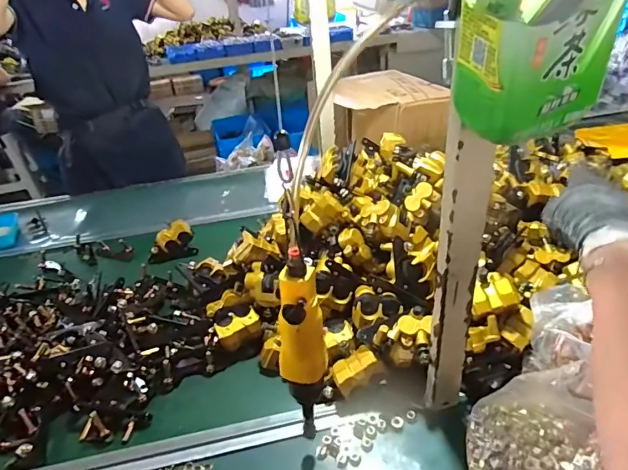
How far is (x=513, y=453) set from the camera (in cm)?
46.6

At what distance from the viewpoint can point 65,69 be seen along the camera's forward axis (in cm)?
122.6

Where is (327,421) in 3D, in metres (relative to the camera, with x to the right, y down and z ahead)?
(0.018, 0.261, 0.607)

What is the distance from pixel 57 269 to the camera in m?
0.994

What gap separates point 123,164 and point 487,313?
125.9 cm

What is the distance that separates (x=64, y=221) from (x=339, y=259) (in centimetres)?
84.9

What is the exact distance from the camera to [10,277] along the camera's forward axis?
3.444 ft

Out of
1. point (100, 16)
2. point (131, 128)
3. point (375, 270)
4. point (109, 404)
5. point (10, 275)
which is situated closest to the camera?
point (109, 404)

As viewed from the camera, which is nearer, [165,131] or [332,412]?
[332,412]

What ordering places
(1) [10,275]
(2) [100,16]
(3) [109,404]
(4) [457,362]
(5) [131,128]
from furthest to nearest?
(5) [131,128] > (2) [100,16] > (1) [10,275] > (3) [109,404] > (4) [457,362]

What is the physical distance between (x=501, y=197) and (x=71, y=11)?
1232mm

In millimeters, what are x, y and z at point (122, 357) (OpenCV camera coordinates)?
(-302, 193, 686)

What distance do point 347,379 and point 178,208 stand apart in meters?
0.972

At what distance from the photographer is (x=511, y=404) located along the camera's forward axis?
0.513 meters

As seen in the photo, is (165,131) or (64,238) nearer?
(64,238)

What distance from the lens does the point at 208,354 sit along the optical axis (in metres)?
0.705

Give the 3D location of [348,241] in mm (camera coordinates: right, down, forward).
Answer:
(59, 11, 753)

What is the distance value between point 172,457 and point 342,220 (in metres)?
0.446

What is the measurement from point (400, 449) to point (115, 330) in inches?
19.68

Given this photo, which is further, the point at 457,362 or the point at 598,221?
the point at 457,362

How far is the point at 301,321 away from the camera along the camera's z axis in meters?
0.438

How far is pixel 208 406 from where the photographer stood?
2.227ft

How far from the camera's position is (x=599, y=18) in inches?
10.93
